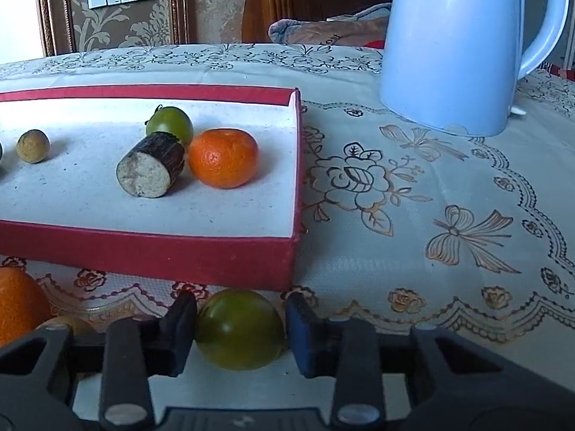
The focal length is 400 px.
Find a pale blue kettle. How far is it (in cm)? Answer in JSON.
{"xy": [456, 60], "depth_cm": 31.0}
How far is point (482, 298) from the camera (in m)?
0.171
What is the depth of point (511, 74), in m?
0.311
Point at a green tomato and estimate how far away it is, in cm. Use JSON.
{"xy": [237, 329], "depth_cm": 13.0}
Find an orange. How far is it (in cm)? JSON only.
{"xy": [222, 156], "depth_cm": 23.7}
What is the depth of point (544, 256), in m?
0.192
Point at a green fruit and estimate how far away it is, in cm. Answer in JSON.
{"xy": [172, 120], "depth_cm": 27.5}
